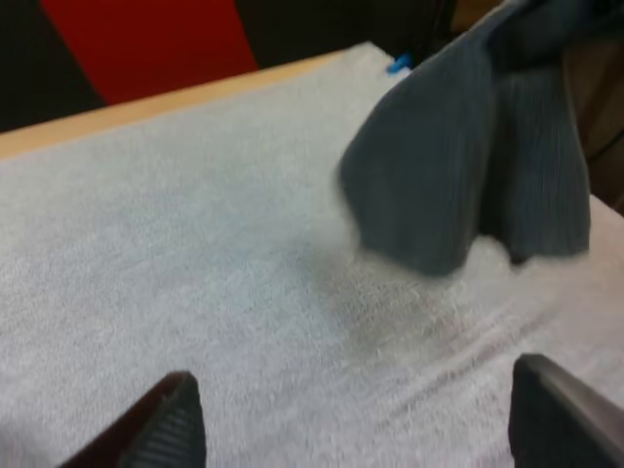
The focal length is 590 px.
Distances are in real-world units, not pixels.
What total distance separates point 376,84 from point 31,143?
1.317ft

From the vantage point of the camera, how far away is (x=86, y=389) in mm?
420

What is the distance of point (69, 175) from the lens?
56.0 cm

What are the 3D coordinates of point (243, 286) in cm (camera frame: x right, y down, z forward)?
(-6.9, 3.5, 50.1)

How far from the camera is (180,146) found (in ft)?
2.006

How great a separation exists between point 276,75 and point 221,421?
45.4 cm

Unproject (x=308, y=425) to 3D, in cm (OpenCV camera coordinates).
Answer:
(-1.2, 12.9, 42.6)

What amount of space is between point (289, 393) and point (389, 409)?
0.076 metres

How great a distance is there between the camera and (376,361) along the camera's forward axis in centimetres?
47.0

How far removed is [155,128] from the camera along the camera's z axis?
0.625 m

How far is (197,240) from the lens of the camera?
1.734 feet

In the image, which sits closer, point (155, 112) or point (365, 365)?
point (365, 365)

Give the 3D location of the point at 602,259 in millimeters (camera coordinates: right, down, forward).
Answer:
(273, 15, 589)

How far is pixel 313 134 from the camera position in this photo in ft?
2.163

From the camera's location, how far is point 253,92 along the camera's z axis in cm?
69.6

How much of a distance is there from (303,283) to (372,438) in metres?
0.146

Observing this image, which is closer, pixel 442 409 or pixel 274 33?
pixel 442 409

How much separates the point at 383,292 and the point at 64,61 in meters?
0.673

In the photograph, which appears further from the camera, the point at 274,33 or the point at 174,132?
the point at 274,33

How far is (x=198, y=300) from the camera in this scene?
48.5 centimetres

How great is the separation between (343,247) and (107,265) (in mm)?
205

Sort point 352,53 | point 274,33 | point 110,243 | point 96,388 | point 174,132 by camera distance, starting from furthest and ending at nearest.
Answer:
point 274,33 → point 352,53 → point 174,132 → point 110,243 → point 96,388

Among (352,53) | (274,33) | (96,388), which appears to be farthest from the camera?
(274,33)
